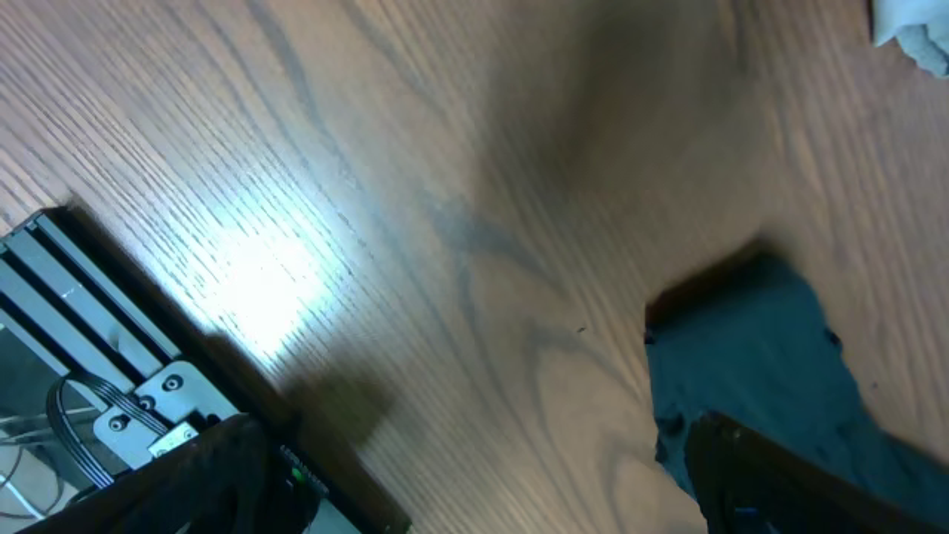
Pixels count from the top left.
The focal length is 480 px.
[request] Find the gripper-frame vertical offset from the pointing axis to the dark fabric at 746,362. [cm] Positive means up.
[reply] -12.0
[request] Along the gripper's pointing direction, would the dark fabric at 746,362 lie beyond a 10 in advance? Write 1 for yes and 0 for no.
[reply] 0
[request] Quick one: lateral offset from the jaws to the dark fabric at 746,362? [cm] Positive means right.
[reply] +17.5
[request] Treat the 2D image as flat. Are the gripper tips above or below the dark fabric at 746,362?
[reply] below
